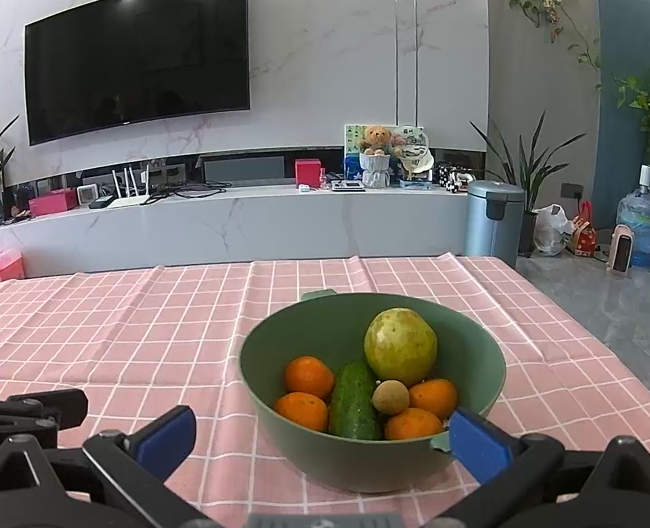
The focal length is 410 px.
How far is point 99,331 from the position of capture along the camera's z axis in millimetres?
484

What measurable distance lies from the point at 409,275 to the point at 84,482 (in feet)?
1.944

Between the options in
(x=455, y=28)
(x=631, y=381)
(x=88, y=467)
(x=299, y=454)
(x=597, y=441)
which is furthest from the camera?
(x=455, y=28)

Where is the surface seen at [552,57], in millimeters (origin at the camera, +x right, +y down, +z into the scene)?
(1236, -1182, 1827)

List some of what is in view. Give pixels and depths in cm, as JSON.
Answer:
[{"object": "green bowl", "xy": [488, 365], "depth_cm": 29.1}, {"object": "bin", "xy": [495, 222], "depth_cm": 152.0}, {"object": "cucumber", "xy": [354, 401], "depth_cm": 29.2}, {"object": "large yellow-green fruit", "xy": [400, 346], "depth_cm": 31.9}, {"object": "small brown fruit", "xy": [390, 397], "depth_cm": 28.9}, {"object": "long white TV console", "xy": [220, 227], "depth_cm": 181.8}]

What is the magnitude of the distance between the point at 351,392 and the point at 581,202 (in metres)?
2.399

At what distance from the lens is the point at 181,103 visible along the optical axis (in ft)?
5.803

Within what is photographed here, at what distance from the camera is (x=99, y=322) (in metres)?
0.505

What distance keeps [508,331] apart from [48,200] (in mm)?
2236

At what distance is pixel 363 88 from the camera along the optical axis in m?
1.886

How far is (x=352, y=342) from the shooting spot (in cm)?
38.1

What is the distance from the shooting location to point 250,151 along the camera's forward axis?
1972 millimetres

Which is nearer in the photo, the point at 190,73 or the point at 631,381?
the point at 631,381

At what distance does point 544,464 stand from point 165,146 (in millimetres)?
2138

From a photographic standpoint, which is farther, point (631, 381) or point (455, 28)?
point (455, 28)

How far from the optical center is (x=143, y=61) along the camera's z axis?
167.3cm

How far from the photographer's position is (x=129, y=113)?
176.2 centimetres

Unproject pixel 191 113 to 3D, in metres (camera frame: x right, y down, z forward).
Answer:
(-0.619, -0.721, 1.793)
